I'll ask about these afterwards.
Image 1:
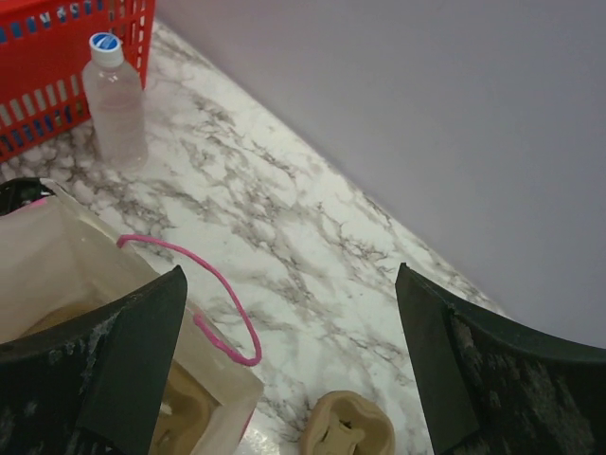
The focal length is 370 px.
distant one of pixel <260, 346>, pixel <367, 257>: Pixel <367, 257>
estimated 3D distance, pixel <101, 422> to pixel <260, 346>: 44.1 cm
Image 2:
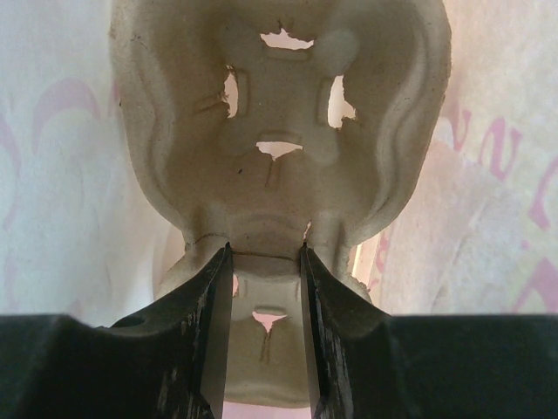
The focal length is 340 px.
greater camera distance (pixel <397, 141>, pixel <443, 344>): Pixel <397, 141>
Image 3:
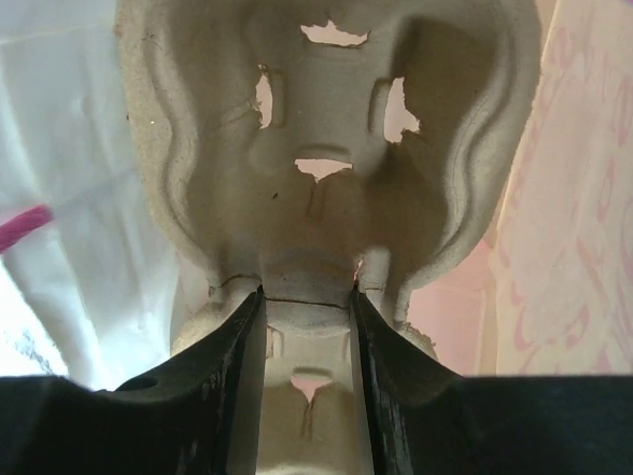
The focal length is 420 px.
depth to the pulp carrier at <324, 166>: 15.9 cm
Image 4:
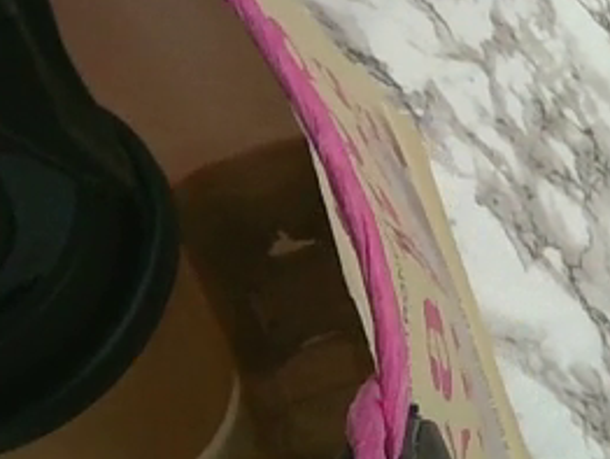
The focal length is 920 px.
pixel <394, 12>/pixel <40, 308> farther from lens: Pixel <394, 12>
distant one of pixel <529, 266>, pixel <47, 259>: Pixel <529, 266>
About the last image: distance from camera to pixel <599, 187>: 50.7 cm
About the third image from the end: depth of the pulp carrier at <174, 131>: 12.9 cm
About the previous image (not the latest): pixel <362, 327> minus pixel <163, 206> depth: -2.7 cm
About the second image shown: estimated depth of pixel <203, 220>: 14.4 cm
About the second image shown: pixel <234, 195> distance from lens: 14.5 cm
